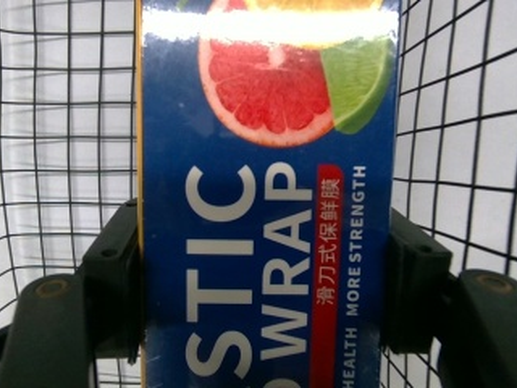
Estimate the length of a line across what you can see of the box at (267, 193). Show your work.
Physical span: about 4.4 cm
Edge pixels: (141, 193), (390, 193)
Span in the image = 390 - 141 = 249 px
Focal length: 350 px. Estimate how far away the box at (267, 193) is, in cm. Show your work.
Depth = focal length * physical span / span in the image = 350 * 4.4 / 249 = 6.2 cm
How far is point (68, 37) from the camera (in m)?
0.14
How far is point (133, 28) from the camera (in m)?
0.13
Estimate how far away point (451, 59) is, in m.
0.13
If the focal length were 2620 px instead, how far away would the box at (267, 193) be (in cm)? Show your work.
Depth = focal length * physical span / span in the image = 2620 * 4.4 / 249 = 46.3 cm
